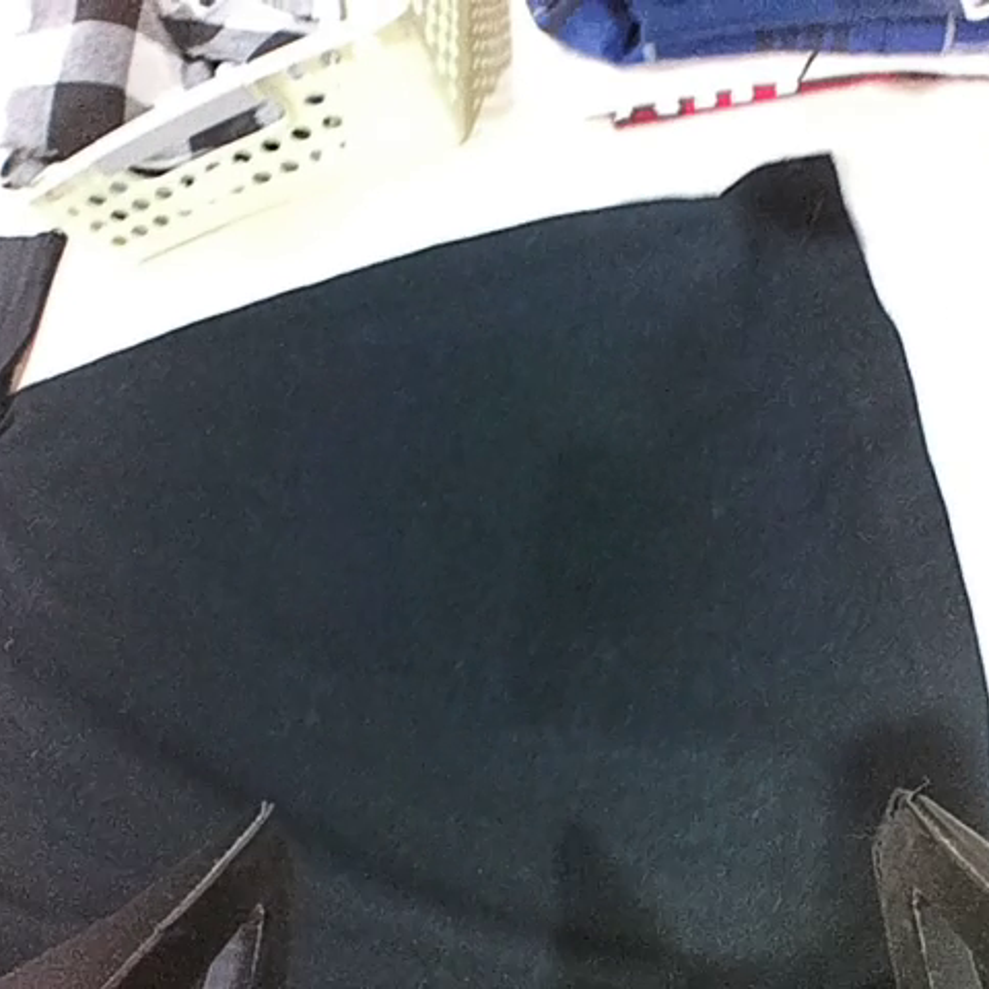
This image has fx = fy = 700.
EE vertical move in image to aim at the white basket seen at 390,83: up
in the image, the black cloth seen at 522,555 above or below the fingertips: above
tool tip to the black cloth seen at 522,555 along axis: 12 cm
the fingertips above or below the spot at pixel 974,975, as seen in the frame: above
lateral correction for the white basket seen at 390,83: left
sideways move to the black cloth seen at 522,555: left: 2 cm
